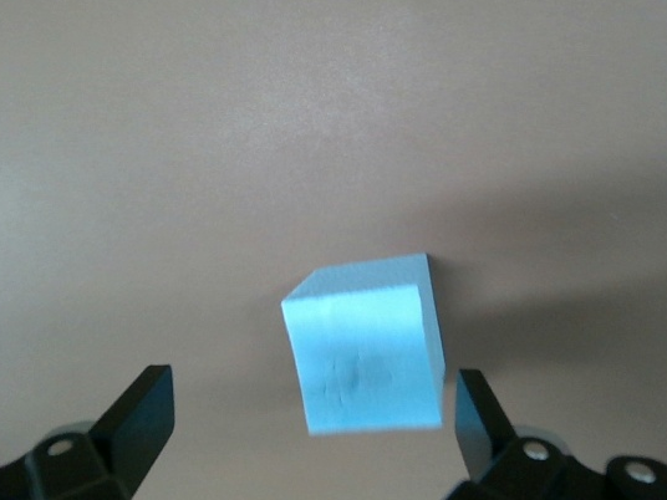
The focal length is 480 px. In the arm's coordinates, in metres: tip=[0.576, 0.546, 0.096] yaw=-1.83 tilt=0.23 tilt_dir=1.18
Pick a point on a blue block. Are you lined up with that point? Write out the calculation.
Blue block: at (362, 325)
Where the gripper would land: (335, 352)
Gap right in the image: about 0.011 m
Gap up in the image: about 0.011 m
Image right, in the arm's axes = (cos(yaw), sin(yaw)) = (cos(-1.83), sin(-1.83)) = (-0.256, -0.967)
Image up, in the arm's axes = (-sin(yaw), cos(yaw)) = (0.967, -0.256)
Move = gap right * image right + gap up * image up = 0.011 * (-0.256, -0.967) + 0.011 * (0.967, -0.256) = (0.008, -0.013) m
Target = tip + move = (0.576, 0.546) + (0.008, -0.013) = (0.584, 0.533) m
Length of the move = sqrt(0.008^2 + (-0.013)^2) = 0.015 m
Lined up (within 0.02 m)? 0.015 < 0.02, so yes
